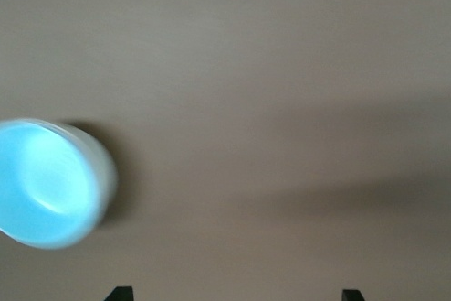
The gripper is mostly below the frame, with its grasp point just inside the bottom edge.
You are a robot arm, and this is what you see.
1. Lateral shift needed to align the end effector with the light blue round plastic bowl at [44, 177]?
21 cm left.
2. Find the gripper-frame vertical offset from the pointing axis to the light blue round plastic bowl at [44, 177].
3 cm up.
3. Distance from the jaw tips to the light blue round plastic bowl at [44, 177] along the approach axis?
~20 cm.
